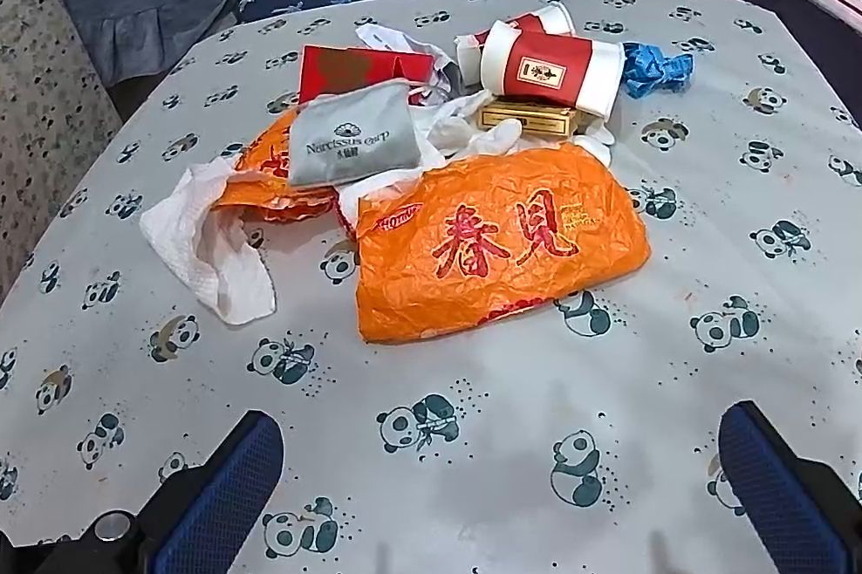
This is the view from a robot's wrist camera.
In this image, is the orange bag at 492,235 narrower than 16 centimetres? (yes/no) yes
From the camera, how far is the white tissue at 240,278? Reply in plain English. The range from the camera to the white tissue at 240,278 is 28.2 centimetres.
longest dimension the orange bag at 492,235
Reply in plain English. The longest visible dimension of the orange bag at 492,235 is 14.0 centimetres.
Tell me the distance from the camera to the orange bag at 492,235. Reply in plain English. The range from the camera to the orange bag at 492,235 is 25.3 centimetres.
